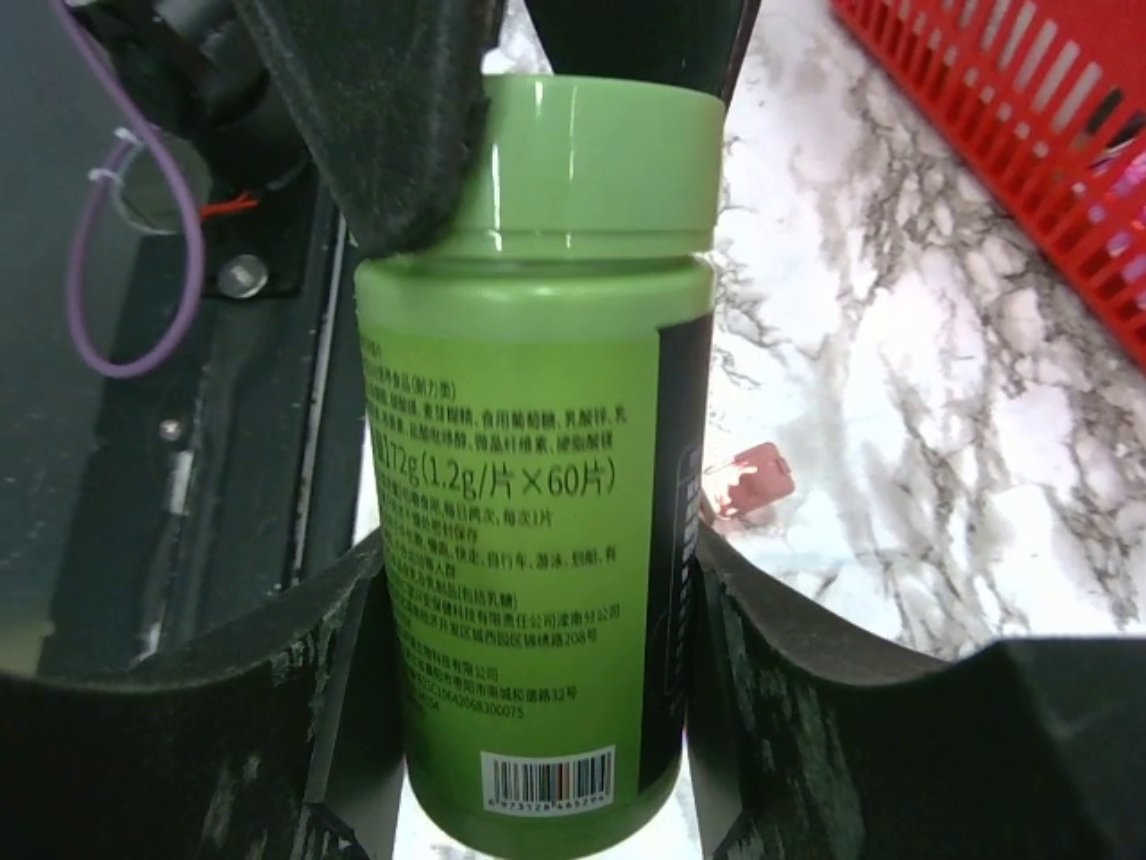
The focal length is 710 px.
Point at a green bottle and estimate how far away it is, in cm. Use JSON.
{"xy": [521, 450], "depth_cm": 8.3}
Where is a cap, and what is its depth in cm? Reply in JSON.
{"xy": [600, 162], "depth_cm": 7.4}
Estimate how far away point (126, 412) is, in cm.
40.5
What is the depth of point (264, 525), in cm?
38.0
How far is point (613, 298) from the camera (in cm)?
7.8
